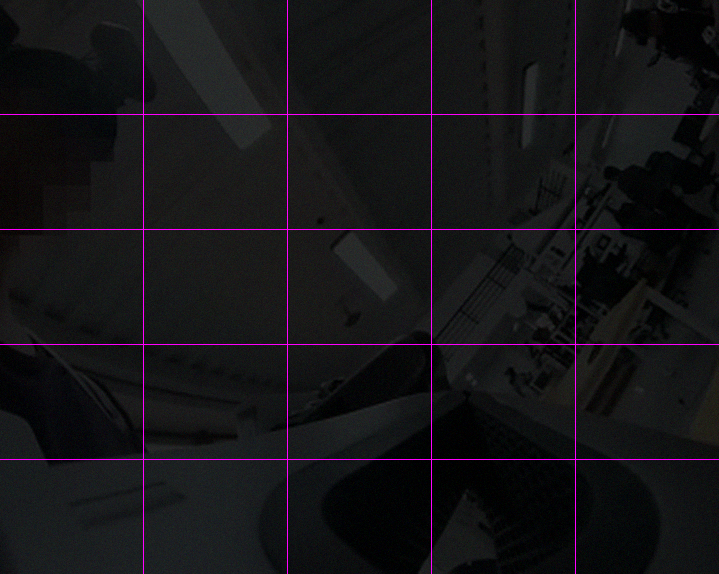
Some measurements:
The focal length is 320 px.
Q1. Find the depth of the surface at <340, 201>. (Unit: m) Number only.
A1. 2.46

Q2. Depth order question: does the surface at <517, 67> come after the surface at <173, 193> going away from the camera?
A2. Yep

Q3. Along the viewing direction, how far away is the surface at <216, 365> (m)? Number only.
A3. 2.94

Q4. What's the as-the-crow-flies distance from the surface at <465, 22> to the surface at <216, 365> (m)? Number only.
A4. 3.60

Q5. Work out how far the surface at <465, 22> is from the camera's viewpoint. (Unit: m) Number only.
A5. 2.07

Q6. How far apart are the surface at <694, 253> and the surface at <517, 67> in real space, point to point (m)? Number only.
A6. 3.07

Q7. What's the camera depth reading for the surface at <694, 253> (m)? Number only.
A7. 2.45

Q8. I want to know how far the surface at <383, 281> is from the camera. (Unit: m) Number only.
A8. 3.06

